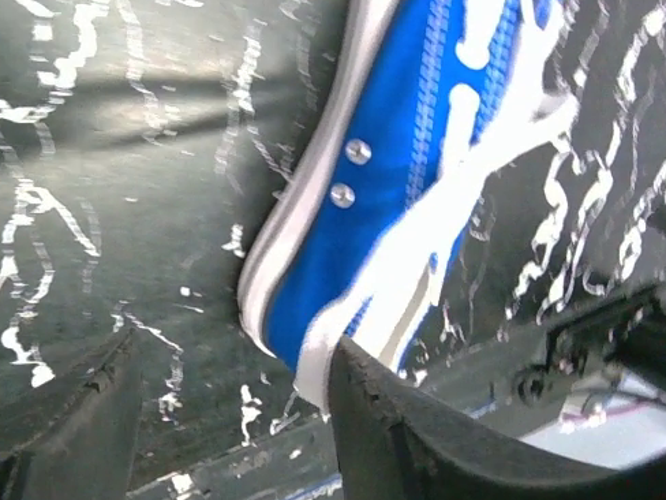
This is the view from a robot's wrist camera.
estimated depth of the point at (313, 437)	36.2 centimetres
camera-nearest of the point at (471, 107) and the point at (579, 261)	the point at (471, 107)
lens-to-point at (617, 411) distance	61.4 centimetres
the point at (238, 148) depth estimate	23.9 centimetres
estimated depth of the point at (261, 411)	32.2 centimetres
the point at (444, 126) depth (from camera)	22.2 centimetres
range the point at (471, 107) to the point at (579, 261)	25.3 centimetres
distance the point at (617, 411) to the point at (444, 126)	49.9 centimetres
